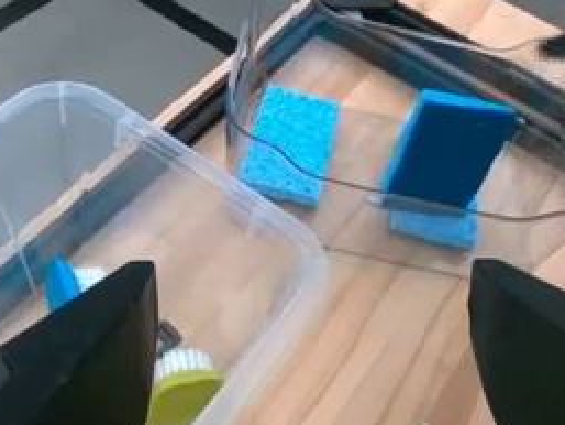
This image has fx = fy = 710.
From the viewpoint of this photo, the bin at (271, 45) is 0.606 meters away.
The actual distance between the spot at pixel (31, 7) and the spot at pixel (464, 183) is close to 1.631 meters.
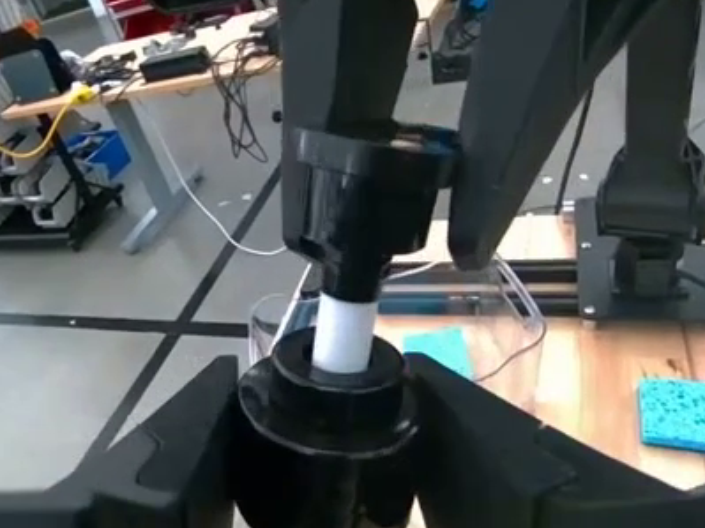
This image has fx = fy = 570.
From the viewpoint of this photo, the spot at pixel (6, 4) is 2.340 meters away.
The actual distance between the white pump stem at (343, 331) and the black cap collar at (325, 412) is close to 0.012 meters.
